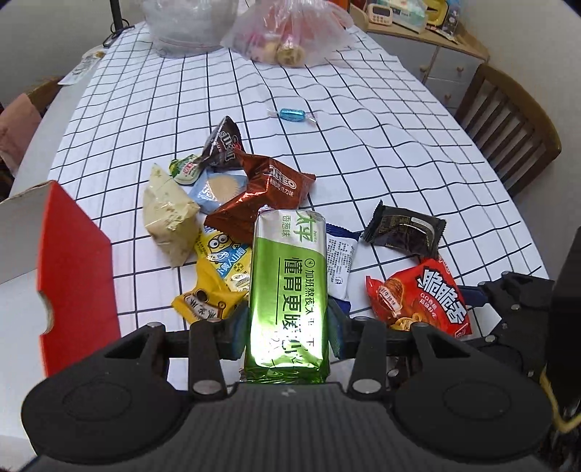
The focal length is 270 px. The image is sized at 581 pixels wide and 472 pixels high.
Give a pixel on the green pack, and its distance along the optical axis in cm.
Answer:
(287, 290), 13.8 cm

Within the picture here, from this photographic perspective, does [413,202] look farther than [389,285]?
Yes

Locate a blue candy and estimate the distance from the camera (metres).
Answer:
[292, 114], 0.336 metres

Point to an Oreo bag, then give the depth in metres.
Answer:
(265,196), 0.218 metres

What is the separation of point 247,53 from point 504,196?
509 millimetres

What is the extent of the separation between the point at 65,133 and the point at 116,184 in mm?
210

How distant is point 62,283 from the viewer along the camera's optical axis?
0.140 meters

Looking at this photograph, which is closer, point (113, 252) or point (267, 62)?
point (113, 252)

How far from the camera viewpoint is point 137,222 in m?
0.259

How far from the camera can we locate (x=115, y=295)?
0.729 ft

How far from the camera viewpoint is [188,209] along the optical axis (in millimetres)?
210

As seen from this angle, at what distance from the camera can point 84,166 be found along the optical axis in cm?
29.1

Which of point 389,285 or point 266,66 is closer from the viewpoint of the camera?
point 389,285

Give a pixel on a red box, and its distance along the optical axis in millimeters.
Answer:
(69,262), 155 millimeters

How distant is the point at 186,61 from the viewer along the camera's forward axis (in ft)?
1.384

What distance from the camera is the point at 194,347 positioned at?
8.0cm

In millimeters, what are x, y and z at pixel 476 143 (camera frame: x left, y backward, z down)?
(-764, -847, -399)

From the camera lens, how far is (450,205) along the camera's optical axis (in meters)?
0.298

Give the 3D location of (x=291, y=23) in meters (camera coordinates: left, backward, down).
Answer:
(-0.007, -0.350, -0.371)

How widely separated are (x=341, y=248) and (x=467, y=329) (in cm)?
14.8

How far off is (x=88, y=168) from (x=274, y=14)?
385 mm
